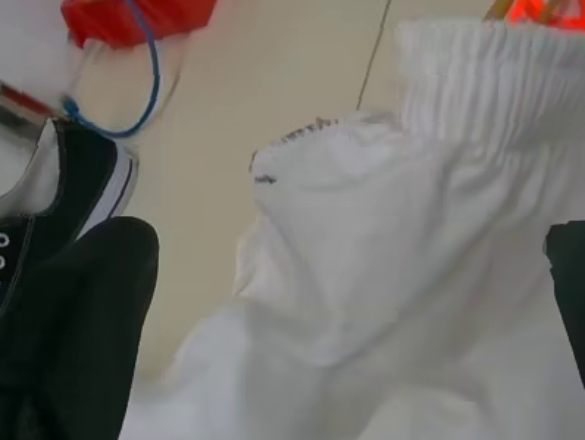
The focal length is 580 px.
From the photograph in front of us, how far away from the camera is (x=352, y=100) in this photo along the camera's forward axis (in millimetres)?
367

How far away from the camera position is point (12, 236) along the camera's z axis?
17.78 inches

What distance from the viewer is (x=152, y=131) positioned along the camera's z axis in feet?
1.638

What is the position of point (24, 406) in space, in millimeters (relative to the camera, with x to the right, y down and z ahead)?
(-28, 19, 60)

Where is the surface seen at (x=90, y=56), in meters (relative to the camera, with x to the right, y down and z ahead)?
(-0.219, -0.178, 0.622)

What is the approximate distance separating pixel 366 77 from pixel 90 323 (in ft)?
1.054

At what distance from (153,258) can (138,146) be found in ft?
1.370

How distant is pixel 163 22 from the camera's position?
523 mm

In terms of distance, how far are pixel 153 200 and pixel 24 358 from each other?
402 millimetres

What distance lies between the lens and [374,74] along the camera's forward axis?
365mm

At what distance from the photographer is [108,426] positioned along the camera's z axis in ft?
0.256

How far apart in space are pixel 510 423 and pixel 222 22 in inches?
15.86

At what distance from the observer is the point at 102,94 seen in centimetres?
57.9

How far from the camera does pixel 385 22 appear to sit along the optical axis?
1.246ft

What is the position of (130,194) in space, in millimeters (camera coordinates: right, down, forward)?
(-132, -21, 471)

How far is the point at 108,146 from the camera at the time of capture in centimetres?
46.4

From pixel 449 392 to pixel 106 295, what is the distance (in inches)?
7.86
